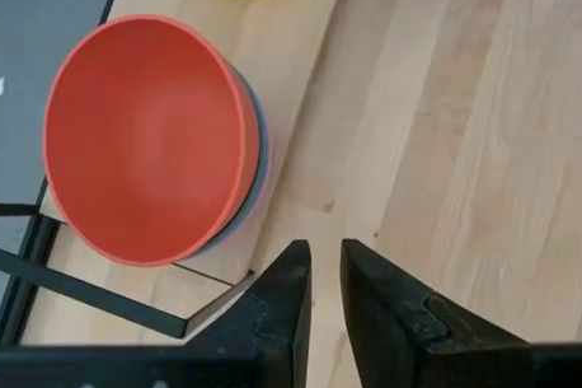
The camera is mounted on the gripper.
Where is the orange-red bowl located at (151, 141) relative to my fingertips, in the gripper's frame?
0.118 m left, 0.021 m down, 0.211 m forward

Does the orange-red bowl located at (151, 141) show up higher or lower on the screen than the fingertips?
higher

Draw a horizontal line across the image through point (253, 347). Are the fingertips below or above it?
above

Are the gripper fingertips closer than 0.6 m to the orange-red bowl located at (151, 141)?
yes

